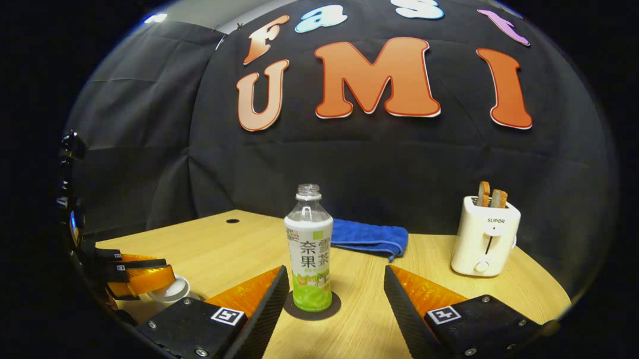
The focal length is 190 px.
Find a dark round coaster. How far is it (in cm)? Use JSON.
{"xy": [302, 314], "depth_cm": 22.4}
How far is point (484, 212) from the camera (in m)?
0.27
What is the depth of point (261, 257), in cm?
40.6
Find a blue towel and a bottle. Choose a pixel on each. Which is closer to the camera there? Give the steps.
Blue towel: pixel (357, 236), depth ≈ 47.8 cm
Bottle: pixel (307, 220), depth ≈ 20.1 cm
Depths: 20.1 < 47.8
Answer: bottle
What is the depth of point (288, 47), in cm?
57.1
